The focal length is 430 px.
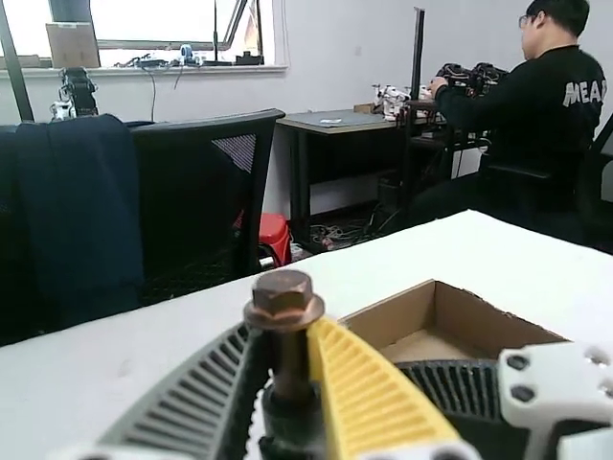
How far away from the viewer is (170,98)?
7.516 feet

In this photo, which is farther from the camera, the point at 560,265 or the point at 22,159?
the point at 560,265

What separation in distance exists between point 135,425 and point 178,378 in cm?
1.4

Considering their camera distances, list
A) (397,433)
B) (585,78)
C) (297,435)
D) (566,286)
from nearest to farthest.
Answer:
1. (397,433)
2. (297,435)
3. (566,286)
4. (585,78)

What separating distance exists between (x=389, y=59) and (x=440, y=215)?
1.517m

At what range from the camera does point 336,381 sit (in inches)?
3.83

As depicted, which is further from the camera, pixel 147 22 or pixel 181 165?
pixel 147 22

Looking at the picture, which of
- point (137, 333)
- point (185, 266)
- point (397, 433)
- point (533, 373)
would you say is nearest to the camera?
point (397, 433)

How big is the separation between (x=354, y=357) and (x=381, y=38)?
3.101 meters

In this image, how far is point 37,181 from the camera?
1.486 ft

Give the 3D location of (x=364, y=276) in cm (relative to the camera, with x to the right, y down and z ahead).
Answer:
(6.9, 5.6, 53.1)

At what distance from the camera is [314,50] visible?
265.1cm

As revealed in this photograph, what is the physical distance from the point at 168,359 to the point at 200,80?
2214mm

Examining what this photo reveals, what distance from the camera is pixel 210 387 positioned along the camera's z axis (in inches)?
3.49

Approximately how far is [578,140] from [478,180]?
41.2 cm

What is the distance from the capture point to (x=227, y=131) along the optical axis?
0.614 meters

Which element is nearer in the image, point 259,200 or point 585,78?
point 259,200

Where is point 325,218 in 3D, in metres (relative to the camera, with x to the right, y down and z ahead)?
(0.124, -0.091, 3.111)

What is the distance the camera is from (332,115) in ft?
8.616

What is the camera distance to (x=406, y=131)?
244.3 cm

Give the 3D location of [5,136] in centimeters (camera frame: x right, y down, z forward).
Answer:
(-31.5, -9.8, 45.0)

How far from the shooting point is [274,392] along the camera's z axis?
4.78 inches

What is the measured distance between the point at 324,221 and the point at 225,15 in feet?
4.748
